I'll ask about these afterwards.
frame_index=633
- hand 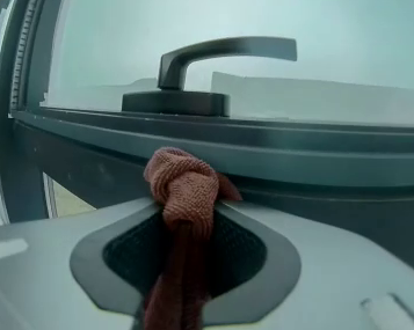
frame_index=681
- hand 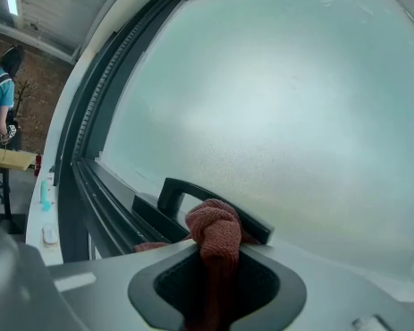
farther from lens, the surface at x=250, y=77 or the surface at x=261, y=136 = surface at x=250, y=77
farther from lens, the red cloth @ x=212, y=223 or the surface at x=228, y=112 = surface at x=228, y=112
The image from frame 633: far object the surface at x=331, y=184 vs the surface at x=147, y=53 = surface at x=147, y=53
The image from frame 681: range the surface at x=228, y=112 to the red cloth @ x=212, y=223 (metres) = 0.135
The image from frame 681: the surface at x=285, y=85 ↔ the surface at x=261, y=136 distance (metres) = 0.074
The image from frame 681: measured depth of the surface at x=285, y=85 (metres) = 0.134
